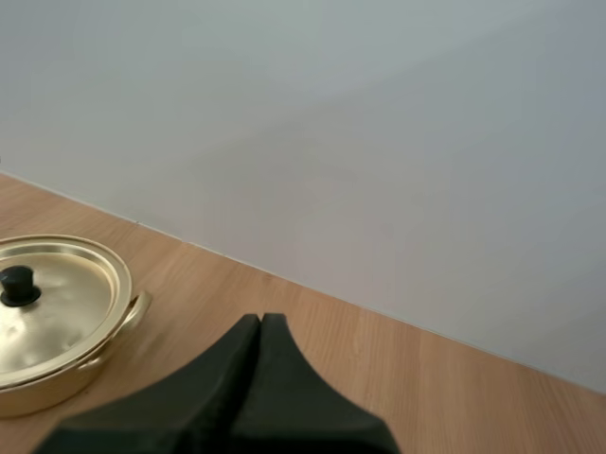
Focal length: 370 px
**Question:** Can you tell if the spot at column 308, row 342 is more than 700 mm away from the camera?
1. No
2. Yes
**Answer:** 1

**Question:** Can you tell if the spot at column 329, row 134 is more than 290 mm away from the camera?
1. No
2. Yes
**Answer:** 2

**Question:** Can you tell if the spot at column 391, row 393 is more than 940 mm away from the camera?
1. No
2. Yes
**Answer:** 1

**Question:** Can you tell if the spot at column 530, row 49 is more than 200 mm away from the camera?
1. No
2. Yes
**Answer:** 2

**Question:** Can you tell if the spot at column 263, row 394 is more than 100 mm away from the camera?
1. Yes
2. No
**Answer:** 2

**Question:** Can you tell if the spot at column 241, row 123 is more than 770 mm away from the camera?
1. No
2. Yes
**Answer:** 1

